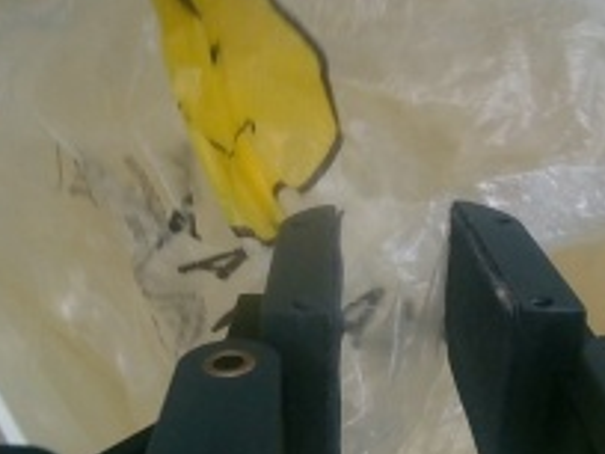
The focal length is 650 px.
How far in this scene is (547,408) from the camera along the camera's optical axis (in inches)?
3.01

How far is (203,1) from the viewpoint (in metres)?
0.111

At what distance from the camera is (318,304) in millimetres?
76

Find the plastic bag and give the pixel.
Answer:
(478, 45)

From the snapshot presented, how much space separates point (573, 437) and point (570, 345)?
0.011 metres

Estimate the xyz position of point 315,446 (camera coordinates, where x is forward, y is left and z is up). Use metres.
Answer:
(0.078, -0.002, -0.026)

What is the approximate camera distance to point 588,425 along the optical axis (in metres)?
0.066

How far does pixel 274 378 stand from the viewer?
0.067 meters

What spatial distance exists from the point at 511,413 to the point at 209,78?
0.075 meters

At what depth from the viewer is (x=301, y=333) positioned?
7.5 centimetres

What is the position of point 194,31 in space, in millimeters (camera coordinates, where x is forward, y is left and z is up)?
(112, 19, 34)

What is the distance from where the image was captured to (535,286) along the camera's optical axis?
0.252ft

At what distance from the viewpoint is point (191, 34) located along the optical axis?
11.3 cm

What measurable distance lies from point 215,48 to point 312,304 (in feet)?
0.188
